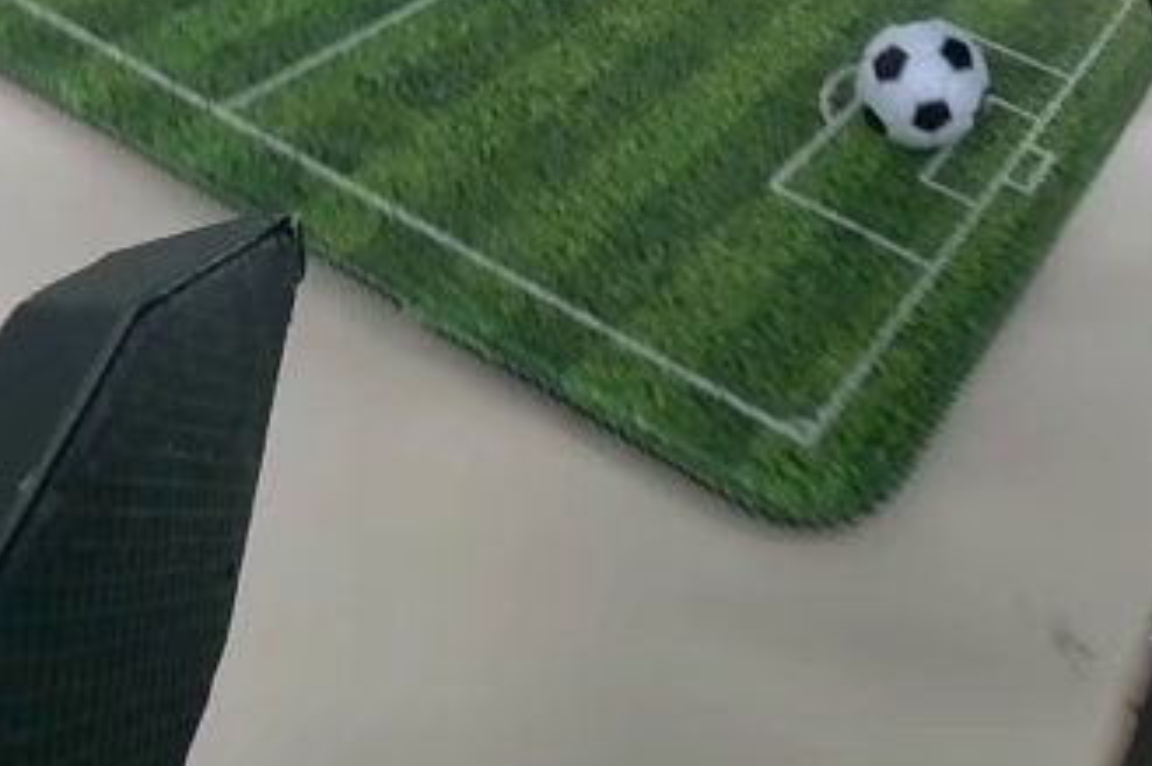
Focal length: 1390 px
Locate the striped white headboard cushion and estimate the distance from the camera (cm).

Not in the image

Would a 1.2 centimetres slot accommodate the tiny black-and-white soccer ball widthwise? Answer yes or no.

No

